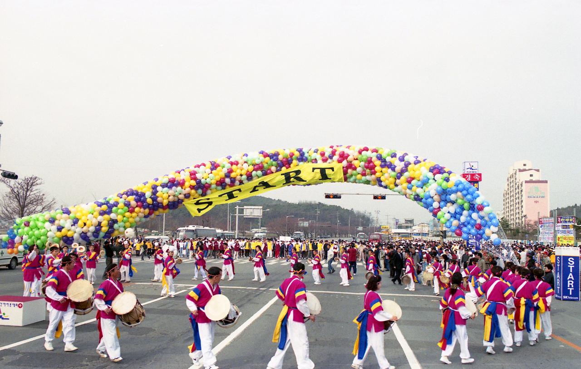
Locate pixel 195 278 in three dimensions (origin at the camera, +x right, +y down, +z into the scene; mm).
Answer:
(-3955, 3917, 19297)

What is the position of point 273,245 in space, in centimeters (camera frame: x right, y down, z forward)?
(-156, 542, 4147)

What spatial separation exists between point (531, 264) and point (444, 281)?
4823 mm

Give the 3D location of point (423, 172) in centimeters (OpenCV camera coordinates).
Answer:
(382, -33, 1329)

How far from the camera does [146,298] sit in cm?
1358

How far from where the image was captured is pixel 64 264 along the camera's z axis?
26.3 feet

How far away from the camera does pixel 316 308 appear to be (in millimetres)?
6828

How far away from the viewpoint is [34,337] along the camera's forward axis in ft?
27.2

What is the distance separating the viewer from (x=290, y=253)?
121 ft

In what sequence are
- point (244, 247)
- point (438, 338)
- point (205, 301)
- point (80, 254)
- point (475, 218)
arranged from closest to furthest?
point (205, 301) < point (438, 338) < point (475, 218) < point (80, 254) < point (244, 247)

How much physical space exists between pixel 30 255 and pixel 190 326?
6334 mm

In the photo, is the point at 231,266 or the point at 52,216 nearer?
the point at 52,216

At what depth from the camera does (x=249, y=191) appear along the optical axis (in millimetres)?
14344

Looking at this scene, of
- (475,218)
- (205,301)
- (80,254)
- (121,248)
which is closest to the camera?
(205,301)

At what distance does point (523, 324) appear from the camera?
8.37 meters

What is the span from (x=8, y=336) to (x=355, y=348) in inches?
247

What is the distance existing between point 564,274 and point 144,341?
12988mm

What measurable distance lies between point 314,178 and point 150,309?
5.90 meters

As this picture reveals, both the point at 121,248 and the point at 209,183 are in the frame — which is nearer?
the point at 209,183

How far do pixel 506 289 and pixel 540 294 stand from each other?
52.1 inches

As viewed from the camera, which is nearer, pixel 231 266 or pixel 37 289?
pixel 37 289

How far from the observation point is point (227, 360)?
272 inches

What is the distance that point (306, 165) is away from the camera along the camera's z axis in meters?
14.1
